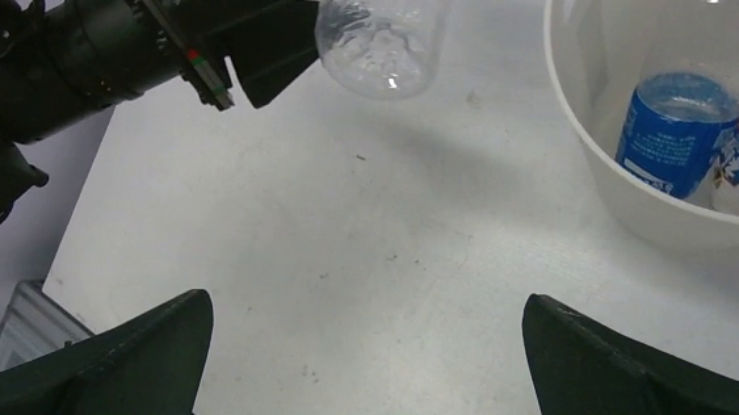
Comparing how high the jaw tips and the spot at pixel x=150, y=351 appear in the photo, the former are higher.
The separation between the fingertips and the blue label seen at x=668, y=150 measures 284 mm.
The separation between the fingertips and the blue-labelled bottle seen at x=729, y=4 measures 301 mm.
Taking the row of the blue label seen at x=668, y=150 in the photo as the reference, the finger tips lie below it.
